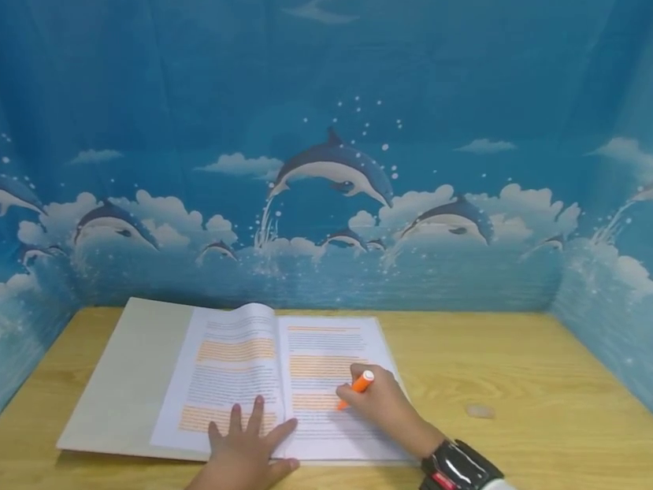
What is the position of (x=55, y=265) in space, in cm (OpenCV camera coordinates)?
(-51.5, 4.4, 64.1)

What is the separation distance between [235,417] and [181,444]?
84 millimetres

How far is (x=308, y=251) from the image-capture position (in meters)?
0.687

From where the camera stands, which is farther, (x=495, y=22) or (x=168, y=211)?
(x=168, y=211)

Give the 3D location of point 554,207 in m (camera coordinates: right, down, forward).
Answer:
(0.364, -0.069, 0.681)

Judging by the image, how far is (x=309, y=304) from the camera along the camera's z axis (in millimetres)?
783

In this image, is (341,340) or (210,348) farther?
(341,340)

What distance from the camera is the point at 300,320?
2.485 ft

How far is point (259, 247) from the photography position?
2.186ft

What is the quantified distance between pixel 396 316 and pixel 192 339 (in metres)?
0.421

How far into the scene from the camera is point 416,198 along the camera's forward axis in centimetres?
63.5

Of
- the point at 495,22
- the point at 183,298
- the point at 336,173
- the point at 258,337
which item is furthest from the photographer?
the point at 183,298

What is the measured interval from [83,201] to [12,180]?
10.7cm

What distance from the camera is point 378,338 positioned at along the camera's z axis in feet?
2.414

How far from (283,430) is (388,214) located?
40.3 centimetres

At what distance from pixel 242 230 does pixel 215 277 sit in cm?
13.7

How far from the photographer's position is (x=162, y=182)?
570 mm

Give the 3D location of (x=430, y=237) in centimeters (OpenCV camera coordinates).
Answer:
(17.8, -1.5, 69.5)

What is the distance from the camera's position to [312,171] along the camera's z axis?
58.0 centimetres

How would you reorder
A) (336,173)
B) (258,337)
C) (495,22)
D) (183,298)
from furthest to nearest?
1. (183,298)
2. (258,337)
3. (336,173)
4. (495,22)

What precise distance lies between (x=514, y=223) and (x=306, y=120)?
40.3 cm

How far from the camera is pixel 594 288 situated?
0.753 m

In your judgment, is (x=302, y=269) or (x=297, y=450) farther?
(x=302, y=269)
